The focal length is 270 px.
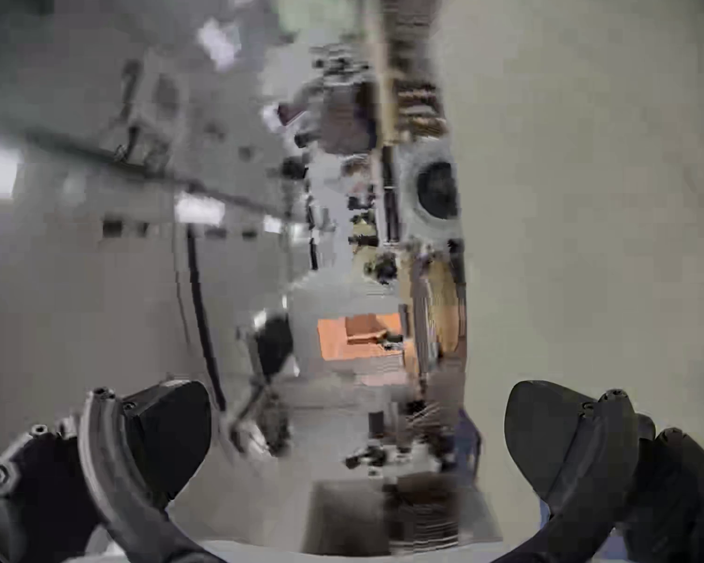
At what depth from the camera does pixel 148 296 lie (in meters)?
4.334

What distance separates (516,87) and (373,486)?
18.593ft

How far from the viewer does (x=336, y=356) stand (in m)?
6.910

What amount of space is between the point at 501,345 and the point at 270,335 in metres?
5.502

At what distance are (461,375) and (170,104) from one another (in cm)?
507.9

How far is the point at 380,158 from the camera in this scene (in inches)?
55.41

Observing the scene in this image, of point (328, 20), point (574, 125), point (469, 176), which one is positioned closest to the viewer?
point (574, 125)

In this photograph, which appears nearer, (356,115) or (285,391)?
(356,115)

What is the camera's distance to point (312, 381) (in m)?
6.419

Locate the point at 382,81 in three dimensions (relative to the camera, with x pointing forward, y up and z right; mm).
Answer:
(1332, 1241, 192)

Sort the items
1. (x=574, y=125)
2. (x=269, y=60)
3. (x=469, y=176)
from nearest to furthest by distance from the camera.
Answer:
1. (x=574, y=125)
2. (x=469, y=176)
3. (x=269, y=60)

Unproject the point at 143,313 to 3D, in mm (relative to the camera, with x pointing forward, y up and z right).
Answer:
(4138, -735, -4033)

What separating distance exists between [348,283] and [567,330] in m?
6.154

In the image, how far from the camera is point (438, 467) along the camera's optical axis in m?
3.031

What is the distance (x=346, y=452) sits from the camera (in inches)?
191.80

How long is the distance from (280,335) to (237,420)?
2.499m

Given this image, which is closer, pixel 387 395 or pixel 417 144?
pixel 417 144

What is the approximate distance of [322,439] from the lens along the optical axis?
5.328m

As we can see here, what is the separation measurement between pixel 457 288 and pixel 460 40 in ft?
4.377

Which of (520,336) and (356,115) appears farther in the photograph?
(356,115)

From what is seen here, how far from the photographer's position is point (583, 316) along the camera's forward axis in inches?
14.19

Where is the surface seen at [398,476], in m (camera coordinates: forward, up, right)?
(3.153, -2.814, 0.640)

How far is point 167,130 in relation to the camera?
2486 mm
